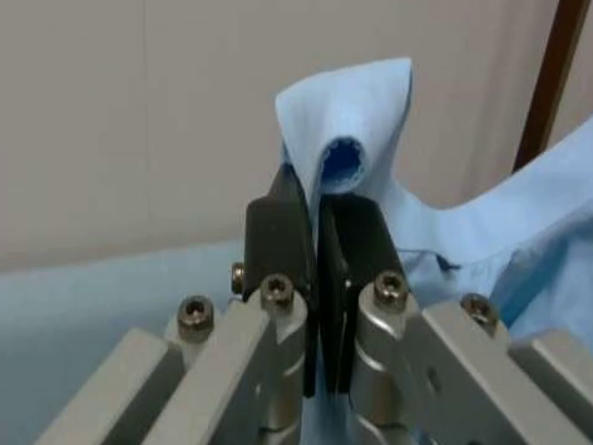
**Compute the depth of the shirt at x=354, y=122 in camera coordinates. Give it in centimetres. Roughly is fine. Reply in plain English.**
The camera sees the shirt at x=354, y=122 at a depth of 12 cm.

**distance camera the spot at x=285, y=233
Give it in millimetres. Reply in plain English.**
From the viewpoint of this photo, the spot at x=285, y=233 is 108 mm away.

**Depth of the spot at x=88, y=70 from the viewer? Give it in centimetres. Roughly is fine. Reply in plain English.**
From where the picture was taken, the spot at x=88, y=70 is about 58 cm away.

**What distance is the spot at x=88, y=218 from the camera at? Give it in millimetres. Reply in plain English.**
The distance between the lens and the spot at x=88, y=218 is 658 mm.

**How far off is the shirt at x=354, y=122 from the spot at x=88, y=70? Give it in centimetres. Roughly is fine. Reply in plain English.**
Between the spot at x=88, y=70 and the shirt at x=354, y=122, the distance is 59 cm.

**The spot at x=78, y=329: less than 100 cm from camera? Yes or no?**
yes

